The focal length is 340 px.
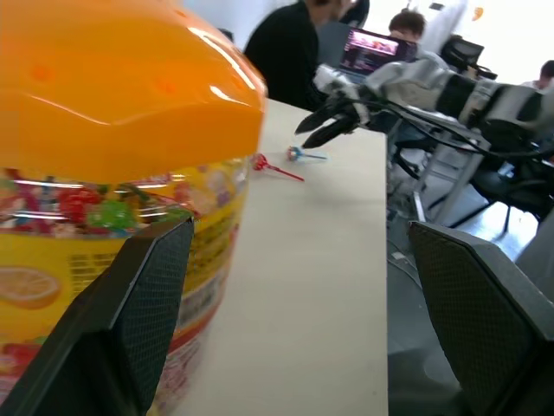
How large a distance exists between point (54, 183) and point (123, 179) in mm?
20

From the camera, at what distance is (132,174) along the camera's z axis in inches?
3.76

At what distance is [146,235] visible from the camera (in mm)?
79

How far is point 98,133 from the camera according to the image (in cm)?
8.5

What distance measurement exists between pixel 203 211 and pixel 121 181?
0.124 ft

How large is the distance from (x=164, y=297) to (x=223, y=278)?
0.099 meters

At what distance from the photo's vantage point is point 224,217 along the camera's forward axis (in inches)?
5.56

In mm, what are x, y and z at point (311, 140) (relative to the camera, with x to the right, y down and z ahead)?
(53, -107, 532)

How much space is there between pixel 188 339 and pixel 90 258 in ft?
0.265

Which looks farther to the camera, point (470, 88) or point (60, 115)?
point (470, 88)

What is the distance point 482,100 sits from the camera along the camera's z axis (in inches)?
17.50

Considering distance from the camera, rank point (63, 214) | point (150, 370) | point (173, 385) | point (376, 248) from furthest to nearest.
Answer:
point (376, 248) > point (173, 385) > point (63, 214) > point (150, 370)

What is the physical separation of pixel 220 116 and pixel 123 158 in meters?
0.035

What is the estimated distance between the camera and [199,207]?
0.125m

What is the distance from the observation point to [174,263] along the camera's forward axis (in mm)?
84

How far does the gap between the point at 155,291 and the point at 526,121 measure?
1.623ft

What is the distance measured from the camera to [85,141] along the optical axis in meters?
0.084

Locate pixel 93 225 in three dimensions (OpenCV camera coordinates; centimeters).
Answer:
(-5.6, 0.5, 10.4)

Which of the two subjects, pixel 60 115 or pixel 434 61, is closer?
pixel 60 115

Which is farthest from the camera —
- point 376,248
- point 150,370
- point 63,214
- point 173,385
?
point 376,248

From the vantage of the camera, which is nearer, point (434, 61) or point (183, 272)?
point (183, 272)

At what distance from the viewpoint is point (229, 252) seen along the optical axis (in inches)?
6.44

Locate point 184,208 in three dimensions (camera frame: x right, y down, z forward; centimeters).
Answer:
(-3.2, 0.0, 11.9)
